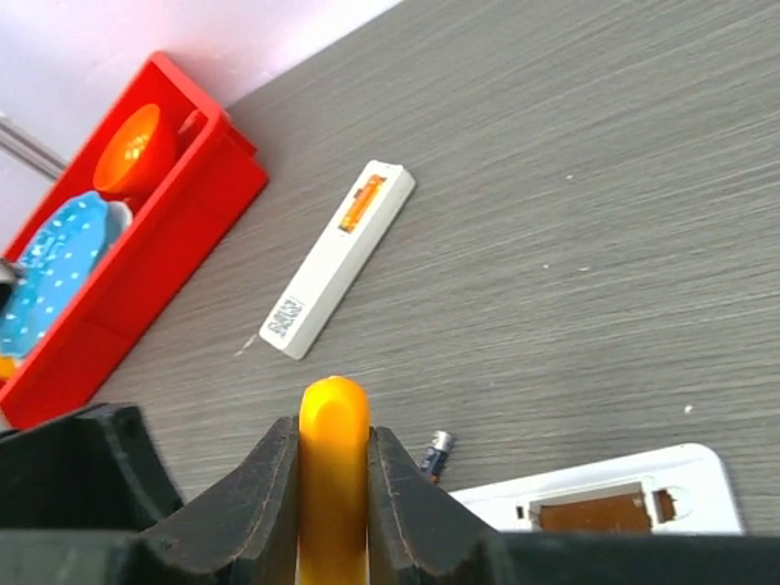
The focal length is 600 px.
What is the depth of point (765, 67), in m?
0.285
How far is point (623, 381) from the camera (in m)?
0.266
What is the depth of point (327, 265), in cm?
40.3
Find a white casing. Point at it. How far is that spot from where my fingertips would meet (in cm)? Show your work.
Where the fingertips would meet: at (332, 438), depth: about 14.9 cm
White casing: at (339, 252), depth: about 40.1 cm
Ahead = object depth - fingertip depth = 40.1 - 14.9 = 25.2 cm
Right of the fingertips: about 0.0 cm
Down from the fingertips: about -9.4 cm
Distance = sqrt(ahead^2 + right^2 + down^2) = sqrt(25.2^2 + 0.0^2 + (-9.4)^2) = 26.9 cm
